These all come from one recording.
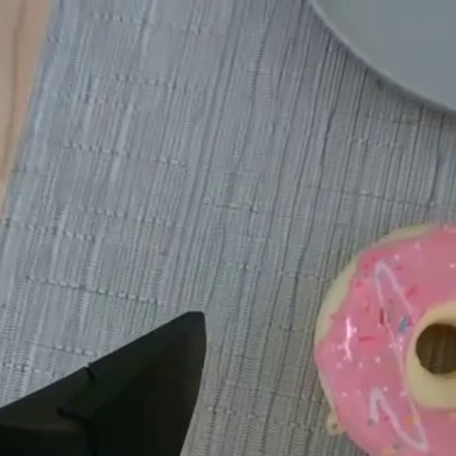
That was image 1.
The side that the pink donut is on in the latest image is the right.
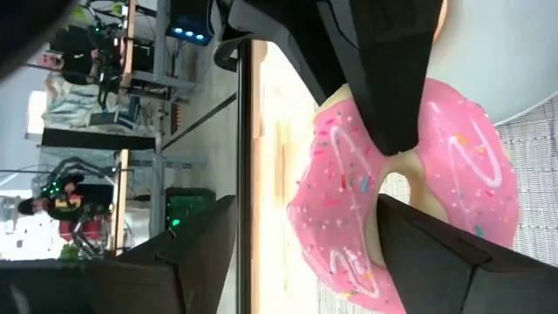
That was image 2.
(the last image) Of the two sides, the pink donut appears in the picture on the right.
